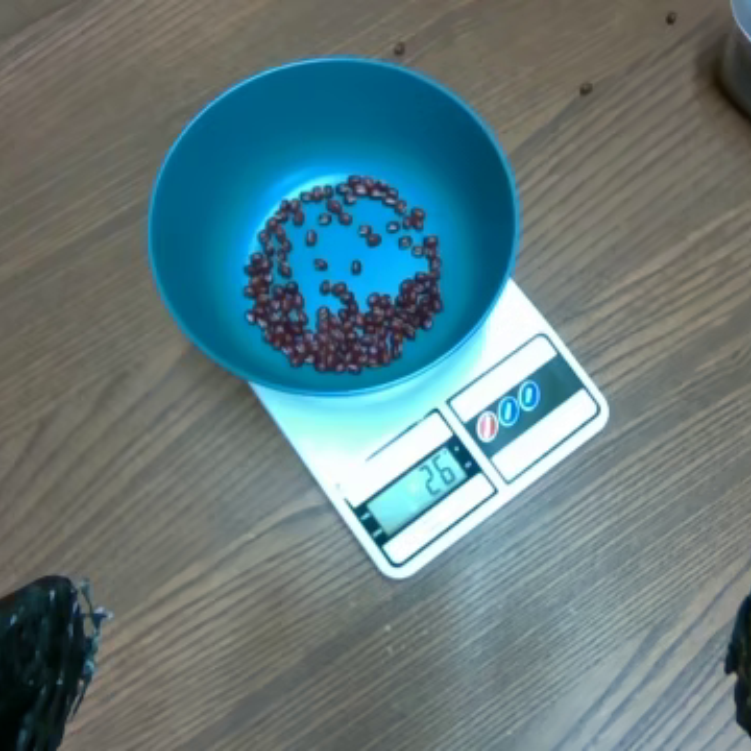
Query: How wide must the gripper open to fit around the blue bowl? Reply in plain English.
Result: 166 mm wide.
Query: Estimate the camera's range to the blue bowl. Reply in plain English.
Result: Estimated at 350 mm.
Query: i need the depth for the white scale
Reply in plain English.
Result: Roughly 360 mm from the viewpoint.
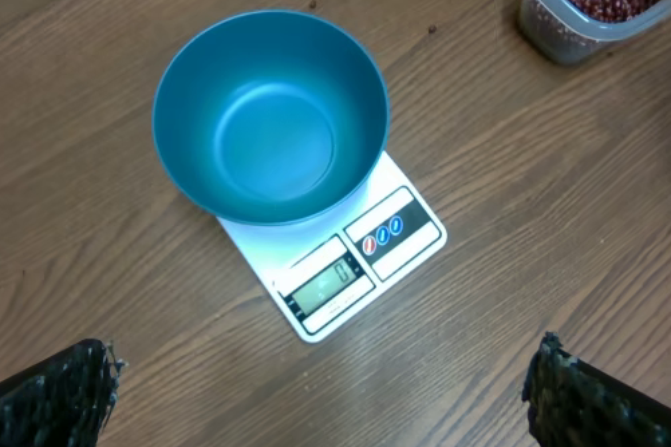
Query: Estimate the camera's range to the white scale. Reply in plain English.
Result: Estimated at 361 mm.
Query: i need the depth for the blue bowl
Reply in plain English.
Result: Roughly 375 mm from the viewpoint.
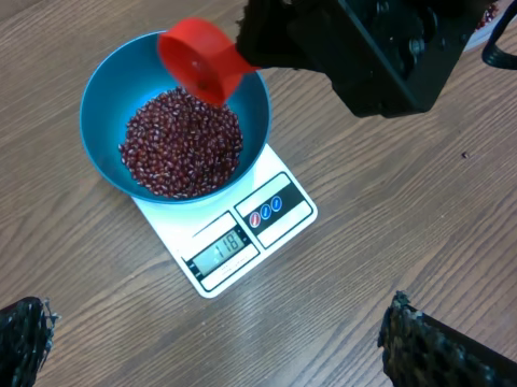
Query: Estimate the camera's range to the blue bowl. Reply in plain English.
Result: Estimated at 346 mm.
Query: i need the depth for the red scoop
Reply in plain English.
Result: Roughly 227 mm from the viewpoint.
